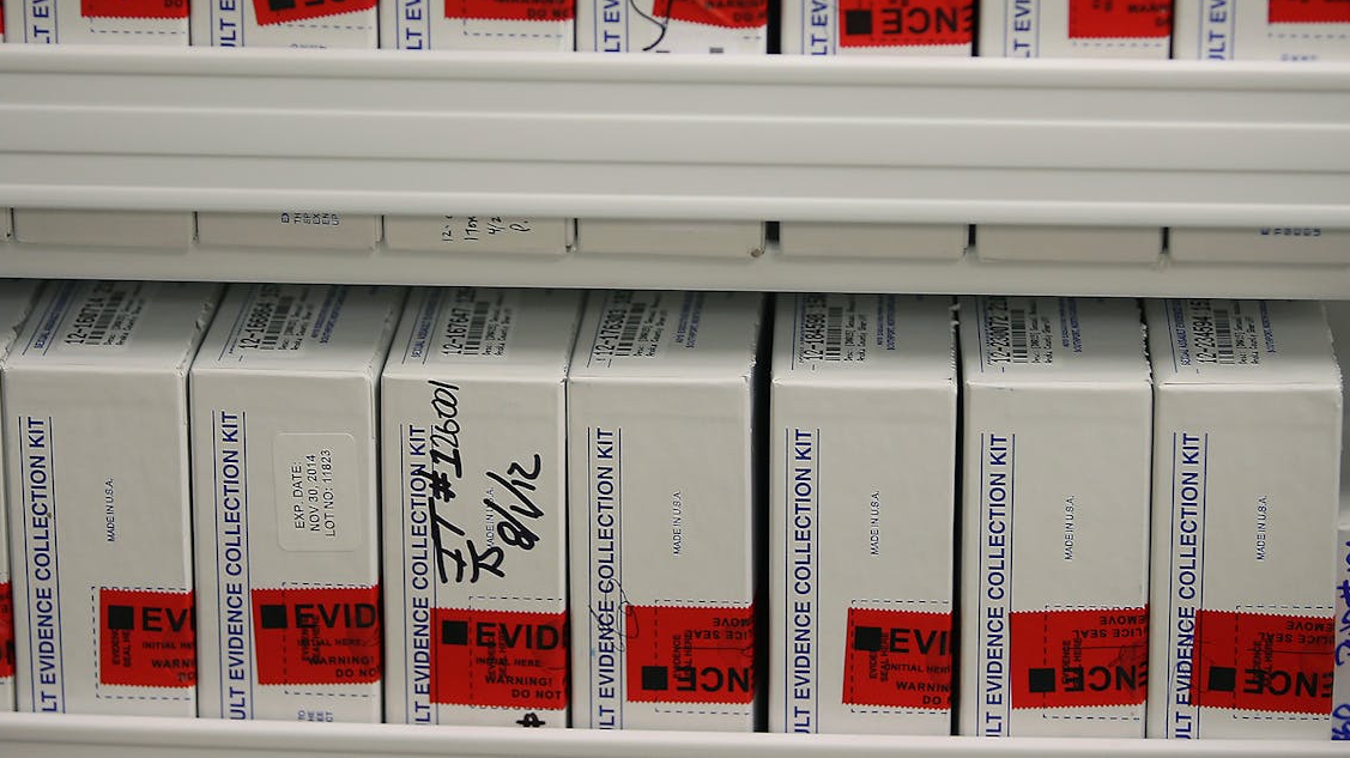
**Question:** Taking depth into account, what's the distance between the spot at pixel (x=994, y=465) and the white cardboard box at (x=1242, y=517)?
**Answer:** Approximately 88 mm

**Question:** How far back from the lens is the red sticker with black square at (x=1264, y=662)?
**Answer:** Approximately 1021 mm

**Question:** Measure the straight-line distance from the spot at pixel (x=98, y=346) to the red sticker with black square at (x=1264, y=662).
**Answer:** Approximately 429 mm

**Question:** Tell me the distance from the viewpoint to the white cardboard box at (x=1242, y=517).
**Answer:** Approximately 1009 mm

